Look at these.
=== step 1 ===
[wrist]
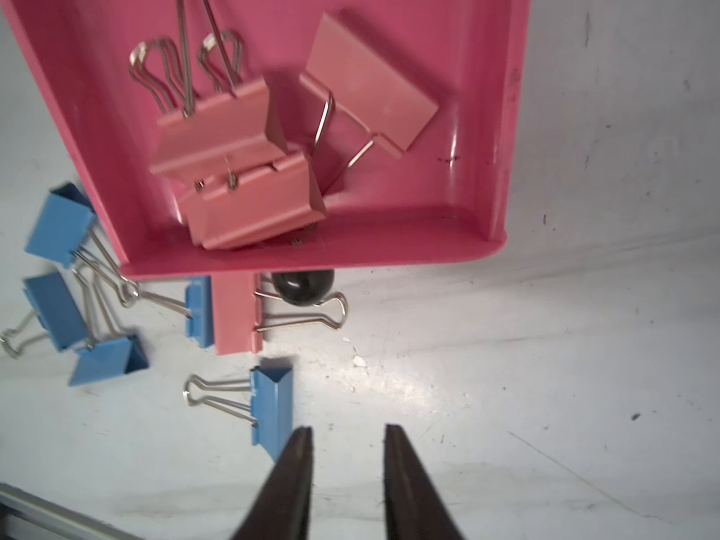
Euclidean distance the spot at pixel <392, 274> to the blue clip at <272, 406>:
10.7 centimetres.
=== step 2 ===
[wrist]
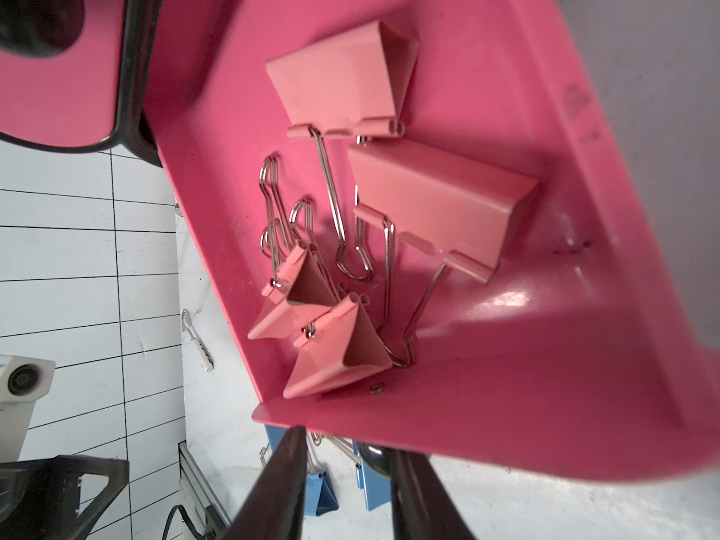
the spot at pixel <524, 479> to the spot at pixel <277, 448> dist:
10.9 centimetres.
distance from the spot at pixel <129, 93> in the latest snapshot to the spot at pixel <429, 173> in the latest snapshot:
13.3 centimetres.
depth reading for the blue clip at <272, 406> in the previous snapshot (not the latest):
18.8 centimetres.
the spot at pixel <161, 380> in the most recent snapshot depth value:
58.4 centimetres.
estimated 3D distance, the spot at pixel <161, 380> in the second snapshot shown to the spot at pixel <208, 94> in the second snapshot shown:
60.3 centimetres.
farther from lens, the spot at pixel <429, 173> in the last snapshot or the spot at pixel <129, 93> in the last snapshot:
The spot at pixel <129, 93> in the last snapshot.
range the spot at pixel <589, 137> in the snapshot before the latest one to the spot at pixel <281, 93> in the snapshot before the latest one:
15.8 centimetres.
